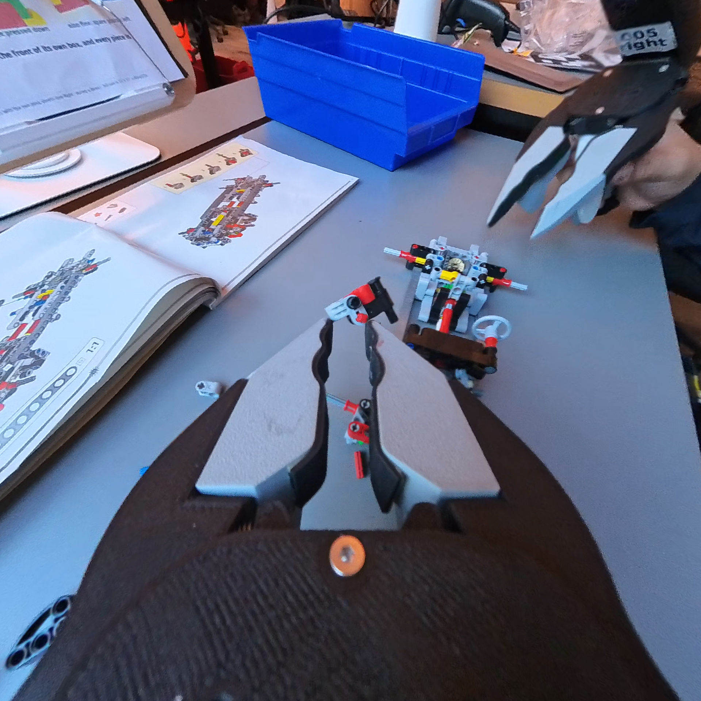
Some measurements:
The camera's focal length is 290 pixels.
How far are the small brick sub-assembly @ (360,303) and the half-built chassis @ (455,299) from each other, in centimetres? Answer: about 12.5 cm
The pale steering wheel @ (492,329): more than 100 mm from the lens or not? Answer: yes
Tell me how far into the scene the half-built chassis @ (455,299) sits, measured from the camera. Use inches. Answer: about 9.2 in
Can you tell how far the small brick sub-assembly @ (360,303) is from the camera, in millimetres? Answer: about 138 mm
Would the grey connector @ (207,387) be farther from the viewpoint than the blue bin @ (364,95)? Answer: no
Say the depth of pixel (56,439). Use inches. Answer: about 6.7 in
